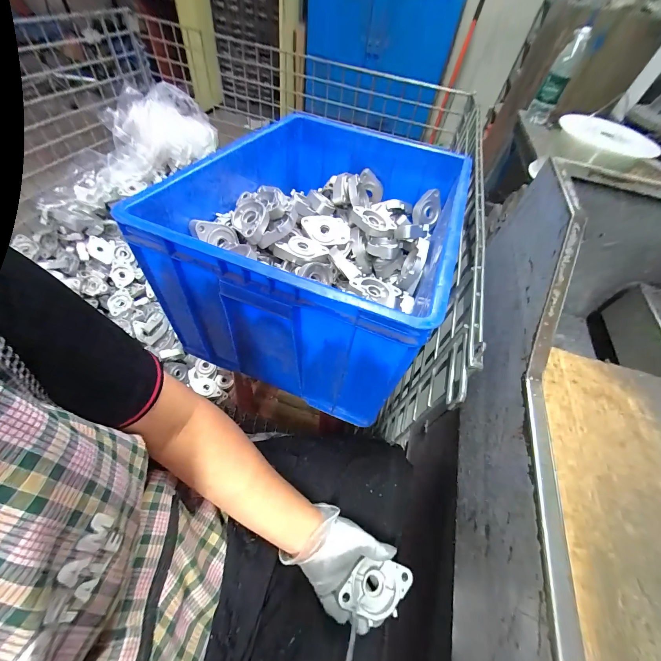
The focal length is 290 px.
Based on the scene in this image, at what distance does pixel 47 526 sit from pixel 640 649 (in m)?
0.390

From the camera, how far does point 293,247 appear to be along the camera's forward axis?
53.7cm

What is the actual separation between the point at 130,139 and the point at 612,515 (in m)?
1.450

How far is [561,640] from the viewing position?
7.36 inches

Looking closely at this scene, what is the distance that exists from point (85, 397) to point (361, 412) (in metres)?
0.361

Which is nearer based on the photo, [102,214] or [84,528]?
[84,528]

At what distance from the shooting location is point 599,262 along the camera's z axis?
50.8 cm

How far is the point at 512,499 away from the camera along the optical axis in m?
0.262

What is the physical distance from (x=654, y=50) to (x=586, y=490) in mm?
2529

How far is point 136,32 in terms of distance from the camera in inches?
38.01

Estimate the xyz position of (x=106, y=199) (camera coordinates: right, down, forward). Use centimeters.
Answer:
(-76.4, -44.5, 98.7)

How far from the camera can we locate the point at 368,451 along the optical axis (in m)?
0.453

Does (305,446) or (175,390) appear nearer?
(175,390)

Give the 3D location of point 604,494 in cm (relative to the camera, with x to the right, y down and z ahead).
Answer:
(24.3, 14.6, 25.7)

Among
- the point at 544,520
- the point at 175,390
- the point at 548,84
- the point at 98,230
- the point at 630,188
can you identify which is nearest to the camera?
the point at 544,520

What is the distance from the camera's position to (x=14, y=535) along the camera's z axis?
0.156 meters

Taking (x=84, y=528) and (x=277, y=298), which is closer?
(x=84, y=528)

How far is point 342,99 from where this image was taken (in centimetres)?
97.9

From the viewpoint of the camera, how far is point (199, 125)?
3.474ft

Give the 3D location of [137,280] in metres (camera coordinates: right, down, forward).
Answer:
(-0.686, -0.177, 1.029)

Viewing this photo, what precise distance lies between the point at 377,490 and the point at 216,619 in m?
0.235

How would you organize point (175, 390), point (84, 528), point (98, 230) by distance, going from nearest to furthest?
point (84, 528) → point (175, 390) → point (98, 230)

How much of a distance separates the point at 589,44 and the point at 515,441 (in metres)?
1.911
